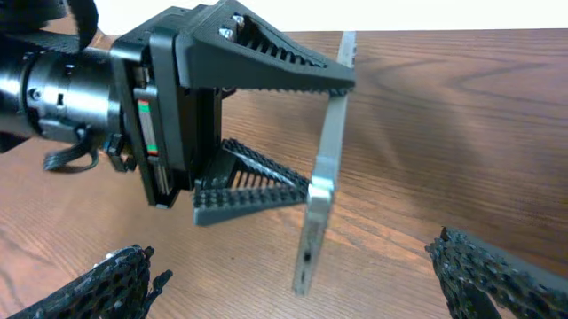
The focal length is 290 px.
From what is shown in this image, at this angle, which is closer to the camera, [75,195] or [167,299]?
[167,299]

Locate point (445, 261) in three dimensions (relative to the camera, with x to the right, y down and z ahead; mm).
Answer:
(46, 29, 80)

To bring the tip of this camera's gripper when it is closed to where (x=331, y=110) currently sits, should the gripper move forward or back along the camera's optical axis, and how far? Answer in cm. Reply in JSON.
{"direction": "forward", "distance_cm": 3.2}

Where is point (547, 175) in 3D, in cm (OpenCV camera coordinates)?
(27.0, 1.8, 29.0)

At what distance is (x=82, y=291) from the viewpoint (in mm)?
68

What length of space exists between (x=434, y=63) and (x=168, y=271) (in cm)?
45.8

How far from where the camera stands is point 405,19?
0.441m

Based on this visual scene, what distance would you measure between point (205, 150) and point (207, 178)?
0.063 ft

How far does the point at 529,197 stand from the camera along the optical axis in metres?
0.285

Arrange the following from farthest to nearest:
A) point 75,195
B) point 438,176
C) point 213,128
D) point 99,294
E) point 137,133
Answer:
point 75,195 → point 438,176 → point 213,128 → point 137,133 → point 99,294

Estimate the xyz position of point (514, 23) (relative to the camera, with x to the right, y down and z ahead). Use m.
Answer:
(0.316, -0.183, 0.387)

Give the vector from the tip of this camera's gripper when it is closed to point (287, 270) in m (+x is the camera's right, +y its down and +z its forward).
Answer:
(0.007, 0.093, 0.232)

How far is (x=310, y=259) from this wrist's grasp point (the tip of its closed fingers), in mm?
20

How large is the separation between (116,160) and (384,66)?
39.9 cm

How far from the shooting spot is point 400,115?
1.249 feet

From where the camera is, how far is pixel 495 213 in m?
0.288

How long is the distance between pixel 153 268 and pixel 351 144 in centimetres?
31.2

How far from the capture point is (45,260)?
1.497 feet

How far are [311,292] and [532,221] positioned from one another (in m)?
0.228

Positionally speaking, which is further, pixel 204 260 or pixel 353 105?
pixel 353 105

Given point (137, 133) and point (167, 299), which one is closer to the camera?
point (137, 133)

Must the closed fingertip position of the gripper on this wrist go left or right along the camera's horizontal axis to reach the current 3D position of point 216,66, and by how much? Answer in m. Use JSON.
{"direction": "left", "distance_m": 0.024}

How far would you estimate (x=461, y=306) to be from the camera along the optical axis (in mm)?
74

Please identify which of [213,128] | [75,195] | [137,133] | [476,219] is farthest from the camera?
[75,195]

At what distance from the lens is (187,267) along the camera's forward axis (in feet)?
1.212

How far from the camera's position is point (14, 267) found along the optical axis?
473 mm
